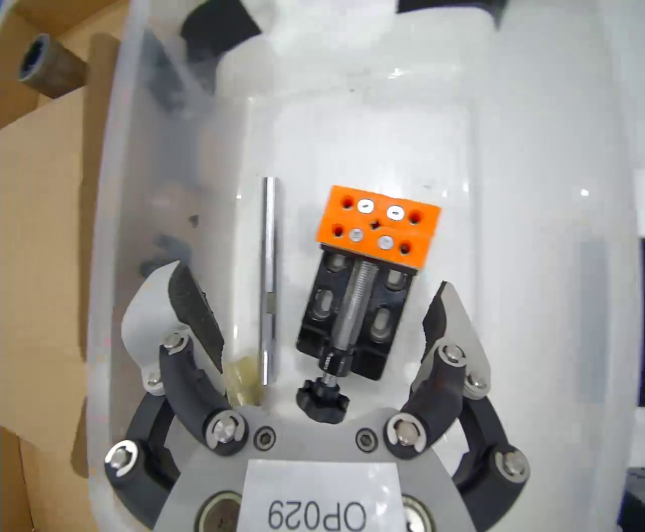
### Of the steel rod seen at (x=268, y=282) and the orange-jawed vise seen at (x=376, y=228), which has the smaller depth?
orange-jawed vise

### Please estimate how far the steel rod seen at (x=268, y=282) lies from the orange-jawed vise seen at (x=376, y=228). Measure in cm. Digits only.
9.1

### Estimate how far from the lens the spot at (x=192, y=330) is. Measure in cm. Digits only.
8.9

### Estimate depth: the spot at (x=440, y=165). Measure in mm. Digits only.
160

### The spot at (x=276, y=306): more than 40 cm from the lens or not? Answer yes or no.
no

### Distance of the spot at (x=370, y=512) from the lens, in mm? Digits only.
46

